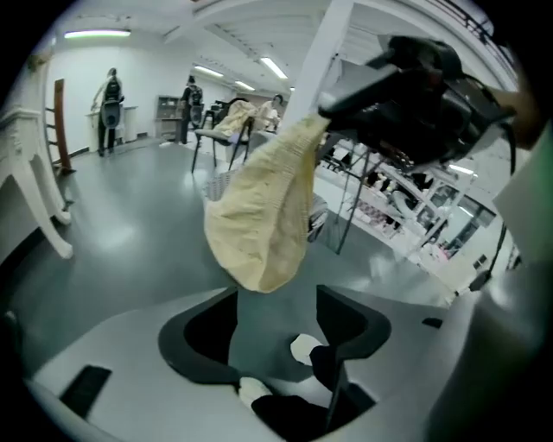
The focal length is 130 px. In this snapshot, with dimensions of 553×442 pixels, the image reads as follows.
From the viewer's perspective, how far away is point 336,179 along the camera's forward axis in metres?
1.46

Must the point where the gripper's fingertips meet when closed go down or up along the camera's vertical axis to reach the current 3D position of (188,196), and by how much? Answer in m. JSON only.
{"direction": "up", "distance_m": 0.262}

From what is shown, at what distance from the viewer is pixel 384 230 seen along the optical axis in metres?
2.00

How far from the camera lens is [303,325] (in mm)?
500

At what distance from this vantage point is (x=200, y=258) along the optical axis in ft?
1.95

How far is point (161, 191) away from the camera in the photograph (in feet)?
2.81

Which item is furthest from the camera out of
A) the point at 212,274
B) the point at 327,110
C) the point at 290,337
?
the point at 212,274

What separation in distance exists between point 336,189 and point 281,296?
2.24 meters

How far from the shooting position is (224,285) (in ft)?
1.76

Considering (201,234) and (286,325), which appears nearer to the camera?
(286,325)

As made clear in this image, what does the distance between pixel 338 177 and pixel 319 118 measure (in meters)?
1.73

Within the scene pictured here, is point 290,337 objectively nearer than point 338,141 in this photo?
Yes

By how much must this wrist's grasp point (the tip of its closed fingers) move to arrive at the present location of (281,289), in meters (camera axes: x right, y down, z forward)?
(0.018, 0.284, 0.504)

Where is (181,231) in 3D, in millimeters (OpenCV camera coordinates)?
(-551, 54, 663)

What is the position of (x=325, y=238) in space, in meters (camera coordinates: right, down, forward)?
(0.424, 0.140, 1.081)

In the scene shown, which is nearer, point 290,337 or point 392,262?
point 290,337

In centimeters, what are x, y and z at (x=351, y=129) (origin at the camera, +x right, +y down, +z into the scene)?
(8.5, -10.6, 11.8)

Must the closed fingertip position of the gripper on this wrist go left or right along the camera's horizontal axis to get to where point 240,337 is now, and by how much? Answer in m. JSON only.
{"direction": "left", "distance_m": 0.143}

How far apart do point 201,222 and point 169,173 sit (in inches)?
34.83

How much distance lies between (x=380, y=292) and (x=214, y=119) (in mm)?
2204

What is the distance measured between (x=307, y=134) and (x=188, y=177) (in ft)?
4.61

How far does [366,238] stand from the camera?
4.371 feet

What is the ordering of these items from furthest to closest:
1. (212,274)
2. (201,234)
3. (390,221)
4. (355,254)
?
(390,221) > (355,254) > (201,234) > (212,274)

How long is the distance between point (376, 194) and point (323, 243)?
4.758 ft

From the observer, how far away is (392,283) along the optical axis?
89.7 cm

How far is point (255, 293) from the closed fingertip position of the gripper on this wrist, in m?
0.53

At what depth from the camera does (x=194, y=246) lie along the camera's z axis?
63.2 cm
